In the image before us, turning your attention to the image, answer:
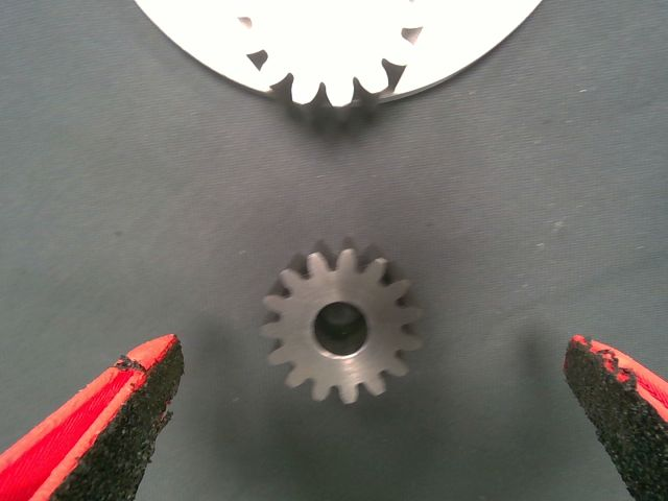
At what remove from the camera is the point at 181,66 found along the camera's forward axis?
0.384 ft

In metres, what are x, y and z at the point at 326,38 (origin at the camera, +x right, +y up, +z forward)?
(-0.003, 0.043, 0.084)

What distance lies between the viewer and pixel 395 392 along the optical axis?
133 millimetres

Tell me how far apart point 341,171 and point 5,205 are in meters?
0.107

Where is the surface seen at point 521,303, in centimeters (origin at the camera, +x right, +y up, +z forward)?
(5.7, -1.9, 12.7)

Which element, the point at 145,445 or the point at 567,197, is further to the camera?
the point at 567,197

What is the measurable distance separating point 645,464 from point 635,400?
1.1 cm

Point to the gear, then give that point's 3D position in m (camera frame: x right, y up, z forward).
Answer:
[342, 325], at (0.001, -0.025, 0.126)

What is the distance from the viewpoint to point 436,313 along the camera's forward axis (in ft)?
0.419

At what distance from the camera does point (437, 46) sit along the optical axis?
0.360ft

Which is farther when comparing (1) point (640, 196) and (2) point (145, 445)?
(1) point (640, 196)

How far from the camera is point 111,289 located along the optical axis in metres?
0.129

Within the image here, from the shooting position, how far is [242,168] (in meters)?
0.122

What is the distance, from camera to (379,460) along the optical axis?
0.137 metres

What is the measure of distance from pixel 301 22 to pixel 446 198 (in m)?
0.065

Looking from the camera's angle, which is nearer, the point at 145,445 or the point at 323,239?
the point at 145,445

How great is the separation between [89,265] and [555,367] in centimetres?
15.5

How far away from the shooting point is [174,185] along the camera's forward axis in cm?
12.3
